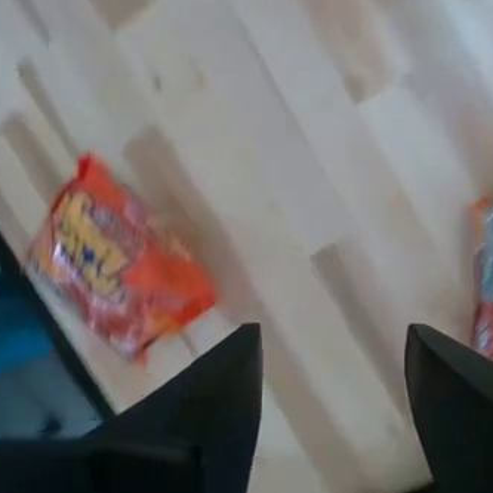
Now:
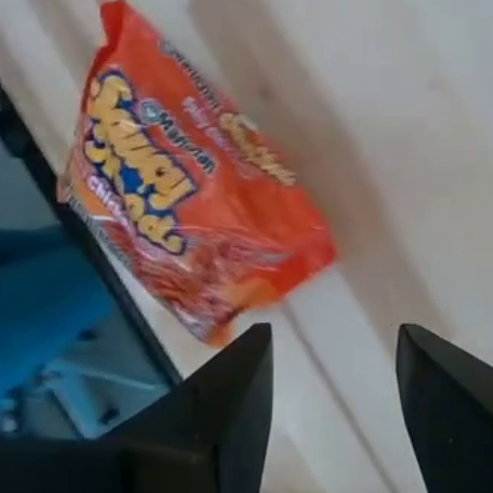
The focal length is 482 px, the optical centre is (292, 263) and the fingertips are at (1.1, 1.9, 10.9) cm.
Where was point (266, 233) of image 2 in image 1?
[175, 289]
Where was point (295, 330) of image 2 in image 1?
[190, 350]
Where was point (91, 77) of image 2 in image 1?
[63, 193]
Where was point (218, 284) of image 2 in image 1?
[143, 322]
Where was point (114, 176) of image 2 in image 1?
[75, 254]
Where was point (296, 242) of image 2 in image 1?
[193, 294]
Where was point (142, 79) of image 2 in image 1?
[100, 196]
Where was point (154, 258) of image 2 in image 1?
[99, 305]
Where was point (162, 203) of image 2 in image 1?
[108, 271]
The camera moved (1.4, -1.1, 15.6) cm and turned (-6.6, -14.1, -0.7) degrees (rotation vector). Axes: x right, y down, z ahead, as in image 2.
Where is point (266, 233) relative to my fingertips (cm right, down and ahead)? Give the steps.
Match in image 1: (175, 289)
Lens distortion: small
With the camera's turn undone = (175, 289) rotated by (6.6, 14.1, 0.7) degrees = (296, 233)
Disparity in x = 296 - 266 = 30 px
Pixels from centre = 296 - 292 = 4 px
Depth = (focal length * move right - pixels from centre * move ahead) / disparity = (482 * 1.4 - 4 * 15.6) / 30 = (674.8 - 62.4) / 30 = 612.4 / 30 = 20.4 cm
Right of the camera = (x - centre x) * depth / focal length = (266 - 292) * 20.4 / 482 = -1.1 cm
Down from the camera = (y - centre y) * depth / focal length = (233 - 263) * 20.4 / 482 = -1.3 cm
From the fingertips = (right, down, depth) - fingertips = (-1.1, -1.3, 20.4) - (1.1, 1.9, 10.9) = (-2.2, -3.2, 9.5) cm
Would closing now pinch that exact spot? no
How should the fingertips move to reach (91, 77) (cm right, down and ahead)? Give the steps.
Match in image 1: (63, 193)
Lens distortion: small
With the camera's turn undone = (63, 193) rotated by (6.6, 14.1, 0.7) degrees = (193, 141)
Disparity in x = 193 - 91 = 102 px
Pixels from centre = 193 - 292 = -99 px
Depth = (focal length * move right - pixels from centre * move ahead) / disparity = (482 * 1.4 - (-99) * 15.6) / 102 = (674.8 - (-1544.4)) / 102 = 2219.2 / 102 = 21.8 cm
Right of the camera = (x - centre x) * depth / focal length = (91 - 292) * 21.8 / 482 = -9.1 cm
Down from the camera = (y - centre y) * depth / focal length = (77 - 263) * 21.8 / 482 = -8.4 cm
From the fingertips = (right, down, depth) - fingertips = (-9.1, -8.4, 21.8) - (1.1, 1.9, 10.9) = (-10.2, -10.3, 10.9) cm
Would closing now pinch that exact spot? no
